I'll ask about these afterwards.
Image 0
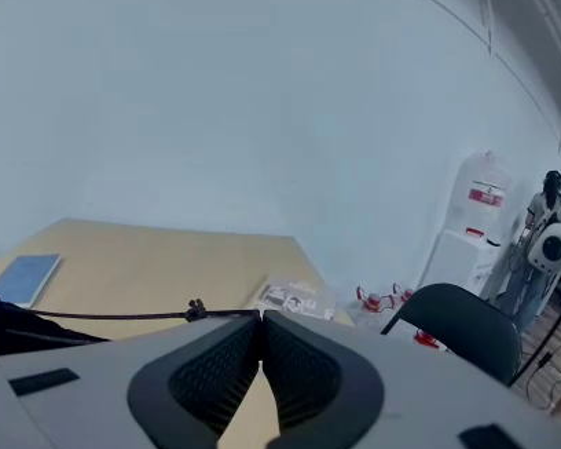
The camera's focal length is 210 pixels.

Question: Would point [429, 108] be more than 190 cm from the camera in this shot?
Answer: no

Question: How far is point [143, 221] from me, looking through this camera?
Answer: 70.6 cm

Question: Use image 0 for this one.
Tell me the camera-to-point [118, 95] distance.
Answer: 53.3 cm

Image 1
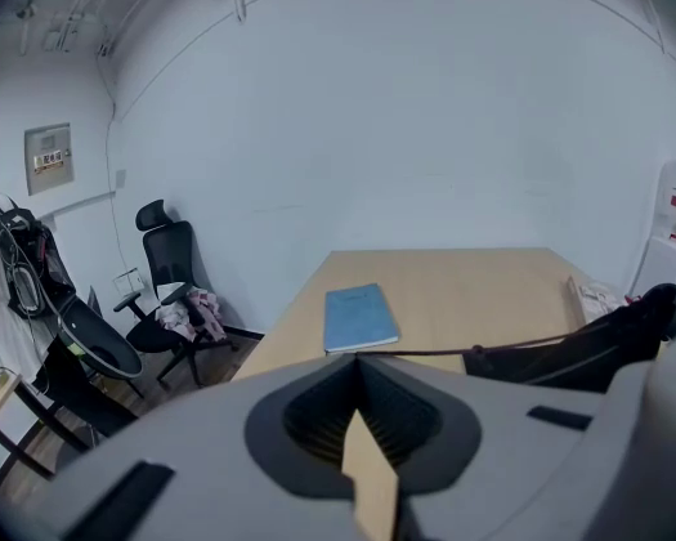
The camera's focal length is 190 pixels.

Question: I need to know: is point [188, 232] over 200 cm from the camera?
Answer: no

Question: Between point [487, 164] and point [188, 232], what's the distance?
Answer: 169.3 cm

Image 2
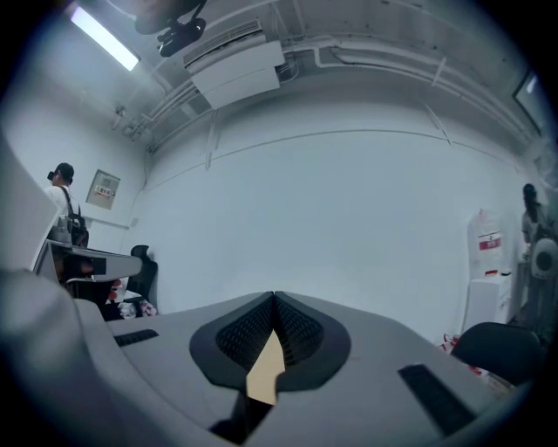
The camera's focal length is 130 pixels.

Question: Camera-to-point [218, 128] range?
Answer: 140.5 cm

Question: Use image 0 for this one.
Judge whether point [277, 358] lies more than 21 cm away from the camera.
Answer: no

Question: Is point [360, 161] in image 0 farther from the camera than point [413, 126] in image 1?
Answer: yes

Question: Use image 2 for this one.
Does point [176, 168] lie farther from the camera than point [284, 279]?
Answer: yes

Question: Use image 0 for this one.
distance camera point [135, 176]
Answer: 65.4 cm

